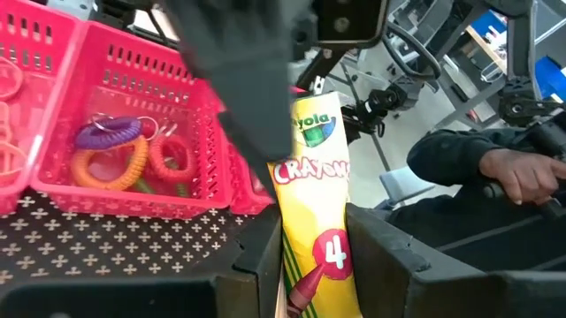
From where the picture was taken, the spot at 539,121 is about 51.6 centimetres away.
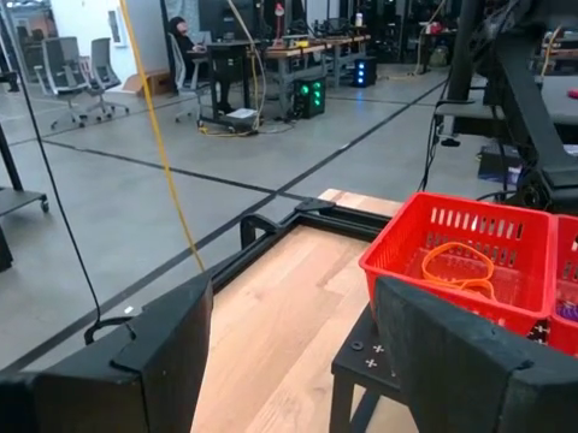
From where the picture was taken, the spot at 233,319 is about 50.5 centimetres away.
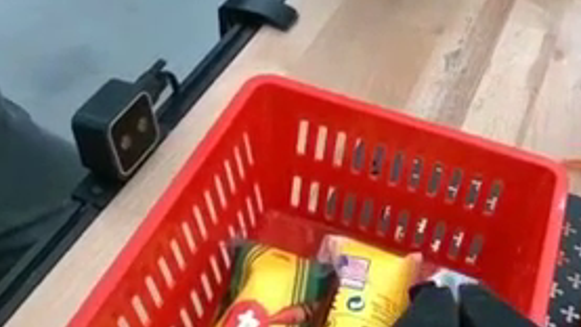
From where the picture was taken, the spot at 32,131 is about 79.5 centimetres away.
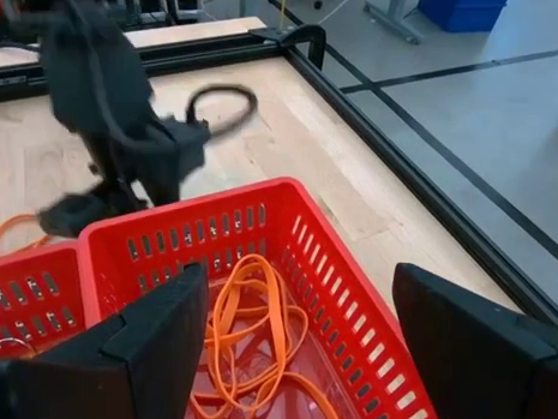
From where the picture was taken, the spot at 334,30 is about 289.9 centimetres away.
